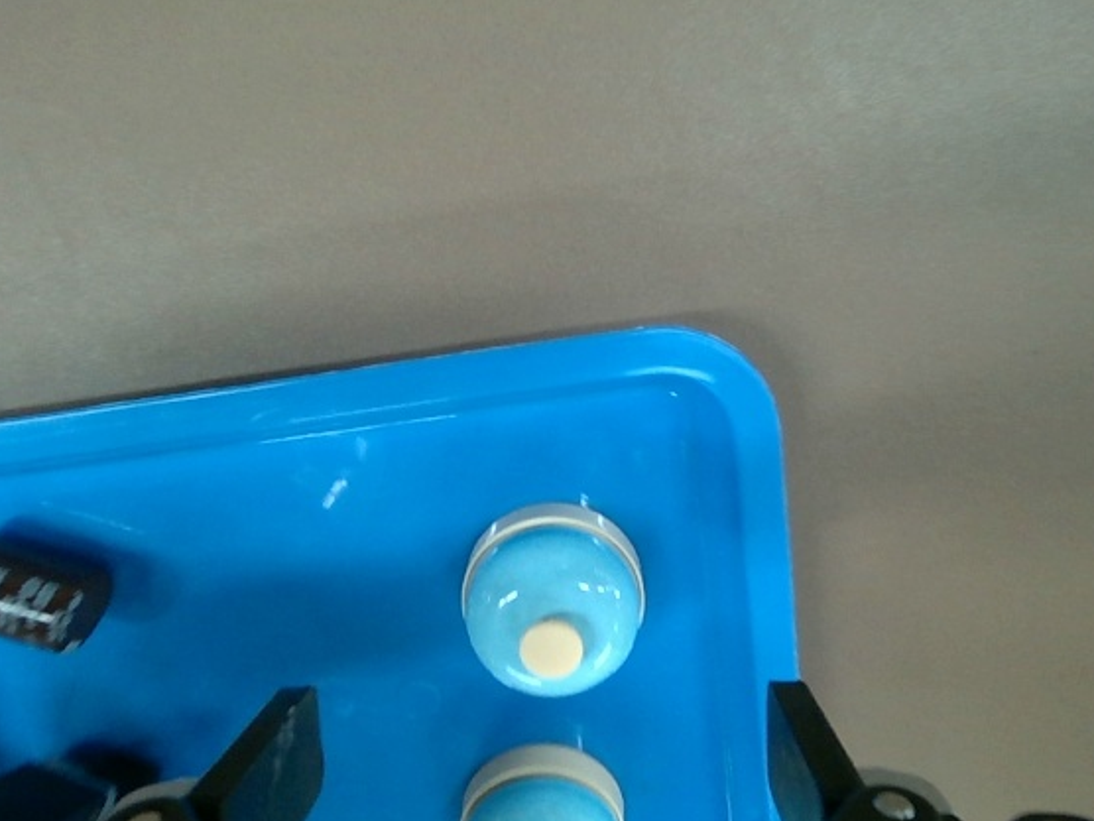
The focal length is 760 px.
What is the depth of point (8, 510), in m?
0.266
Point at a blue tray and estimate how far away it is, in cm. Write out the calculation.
Position in the image: (288, 524)
Opposite edges: (111, 609), (791, 609)
Apparent size = 791 - 111 = 680 px
Real size: about 24.3 cm
Depth = focal length * real size / apparent size = 760 * 24.3 / 680 = 27.2 cm
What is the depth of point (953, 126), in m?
0.241
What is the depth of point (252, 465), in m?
0.264
